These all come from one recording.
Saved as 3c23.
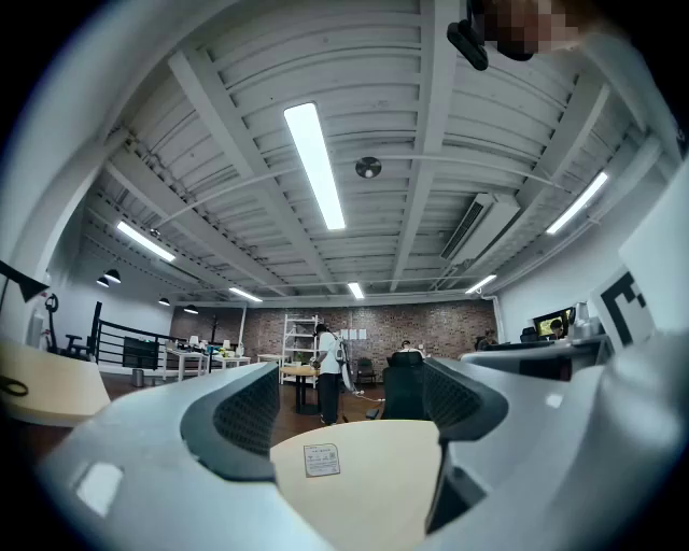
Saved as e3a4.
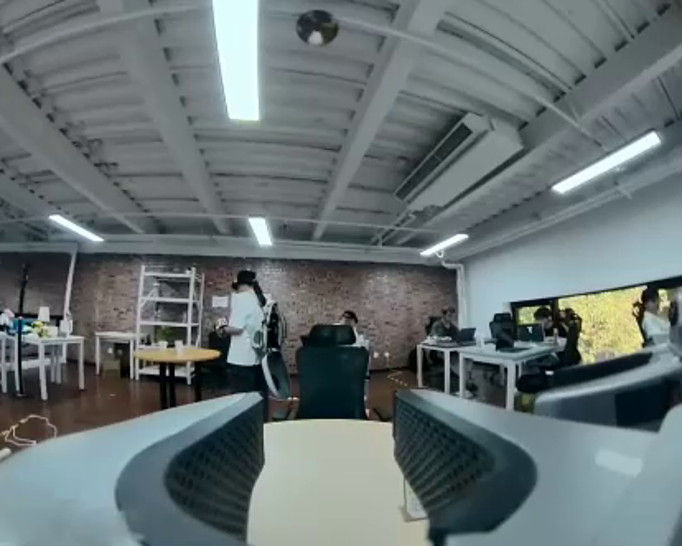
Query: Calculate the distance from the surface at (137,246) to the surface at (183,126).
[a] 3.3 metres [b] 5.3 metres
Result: [a]
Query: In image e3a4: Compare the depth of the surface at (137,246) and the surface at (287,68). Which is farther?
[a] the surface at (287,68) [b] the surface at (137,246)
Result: [b]
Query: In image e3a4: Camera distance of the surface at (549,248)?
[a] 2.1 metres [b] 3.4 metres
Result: [b]
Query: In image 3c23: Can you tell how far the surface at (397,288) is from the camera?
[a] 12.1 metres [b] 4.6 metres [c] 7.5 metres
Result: [b]
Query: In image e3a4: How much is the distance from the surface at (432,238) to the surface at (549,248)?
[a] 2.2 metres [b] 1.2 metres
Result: [a]
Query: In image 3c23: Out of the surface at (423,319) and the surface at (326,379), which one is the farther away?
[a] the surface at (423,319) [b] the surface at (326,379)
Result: [a]
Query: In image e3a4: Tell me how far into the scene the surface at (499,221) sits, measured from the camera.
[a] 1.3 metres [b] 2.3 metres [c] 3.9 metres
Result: [c]
